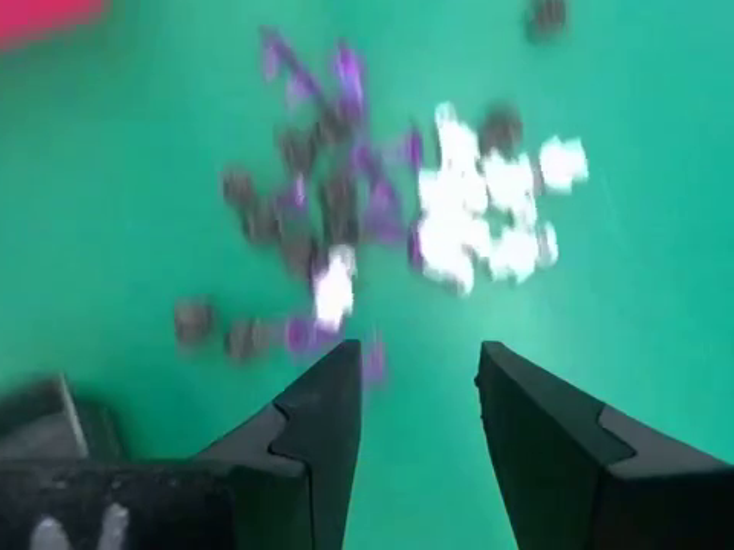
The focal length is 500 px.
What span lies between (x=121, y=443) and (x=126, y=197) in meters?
0.13

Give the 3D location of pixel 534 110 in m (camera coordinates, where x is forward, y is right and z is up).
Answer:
(0.270, 0.092, 0.090)

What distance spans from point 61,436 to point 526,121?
0.27 meters

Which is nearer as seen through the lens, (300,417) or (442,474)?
(300,417)

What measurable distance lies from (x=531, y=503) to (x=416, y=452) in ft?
0.57

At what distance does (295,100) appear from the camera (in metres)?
0.28

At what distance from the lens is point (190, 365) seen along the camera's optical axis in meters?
0.25

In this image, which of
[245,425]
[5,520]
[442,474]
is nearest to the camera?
[5,520]

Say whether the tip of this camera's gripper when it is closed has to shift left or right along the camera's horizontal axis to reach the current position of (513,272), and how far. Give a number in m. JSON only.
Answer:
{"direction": "right", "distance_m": 0.064}

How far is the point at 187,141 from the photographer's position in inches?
10.79

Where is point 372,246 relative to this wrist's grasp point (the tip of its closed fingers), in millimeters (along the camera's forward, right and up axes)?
(150, -8, 34)

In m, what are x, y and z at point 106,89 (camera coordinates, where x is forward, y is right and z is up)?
(0.281, -0.148, 0.105)

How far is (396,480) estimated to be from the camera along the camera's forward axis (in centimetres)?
24.1

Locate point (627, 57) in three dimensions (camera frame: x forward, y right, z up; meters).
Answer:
(0.274, 0.146, 0.122)

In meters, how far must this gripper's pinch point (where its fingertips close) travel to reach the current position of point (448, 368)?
0.15

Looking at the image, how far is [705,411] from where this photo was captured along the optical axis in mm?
243

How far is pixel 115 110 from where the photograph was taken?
0.913ft

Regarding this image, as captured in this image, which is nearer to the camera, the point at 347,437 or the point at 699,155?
the point at 347,437

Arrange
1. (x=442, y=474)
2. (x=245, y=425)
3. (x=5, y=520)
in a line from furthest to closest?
(x=442, y=474)
(x=245, y=425)
(x=5, y=520)

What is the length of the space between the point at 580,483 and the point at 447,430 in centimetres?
19.0

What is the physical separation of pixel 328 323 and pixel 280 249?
0.05m

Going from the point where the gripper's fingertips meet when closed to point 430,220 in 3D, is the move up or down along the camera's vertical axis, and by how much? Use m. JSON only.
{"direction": "up", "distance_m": 0.047}

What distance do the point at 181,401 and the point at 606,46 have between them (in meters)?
0.30

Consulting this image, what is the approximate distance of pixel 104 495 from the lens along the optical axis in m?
0.04

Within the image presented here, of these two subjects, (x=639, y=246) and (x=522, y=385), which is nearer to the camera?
(x=522, y=385)

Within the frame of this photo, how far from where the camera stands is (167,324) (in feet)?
0.84

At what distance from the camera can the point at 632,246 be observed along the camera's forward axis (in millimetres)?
257
